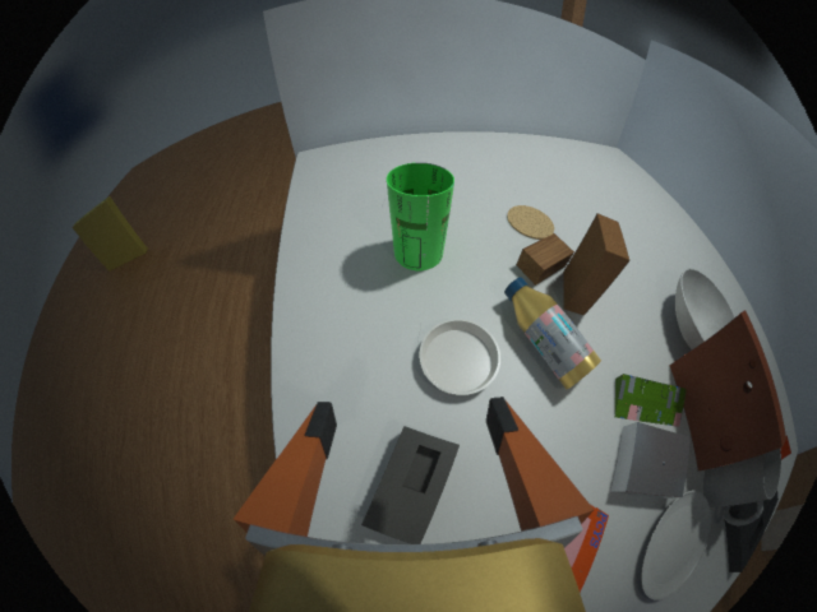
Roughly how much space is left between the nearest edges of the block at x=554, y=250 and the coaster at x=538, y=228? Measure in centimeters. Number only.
2.0
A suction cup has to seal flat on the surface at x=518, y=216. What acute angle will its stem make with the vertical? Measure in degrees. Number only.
0
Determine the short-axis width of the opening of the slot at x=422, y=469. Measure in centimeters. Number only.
2.1
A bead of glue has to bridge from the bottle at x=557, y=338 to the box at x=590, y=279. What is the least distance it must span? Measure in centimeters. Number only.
3.5
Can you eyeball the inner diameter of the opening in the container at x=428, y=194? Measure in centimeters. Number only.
7.3
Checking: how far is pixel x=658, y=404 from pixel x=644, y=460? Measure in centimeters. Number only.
9.4
